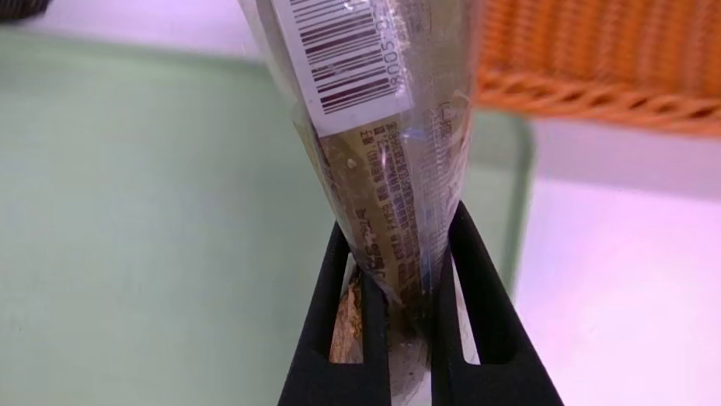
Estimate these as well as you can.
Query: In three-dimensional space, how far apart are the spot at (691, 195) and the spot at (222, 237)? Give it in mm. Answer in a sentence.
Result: It comes to 266 millimetres.
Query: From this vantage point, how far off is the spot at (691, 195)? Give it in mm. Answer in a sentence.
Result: The spot at (691, 195) sits about 278 millimetres away.
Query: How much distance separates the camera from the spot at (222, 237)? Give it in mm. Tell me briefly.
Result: 299 millimetres from the camera.
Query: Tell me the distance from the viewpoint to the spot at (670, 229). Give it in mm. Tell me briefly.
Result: Approximately 276 millimetres.
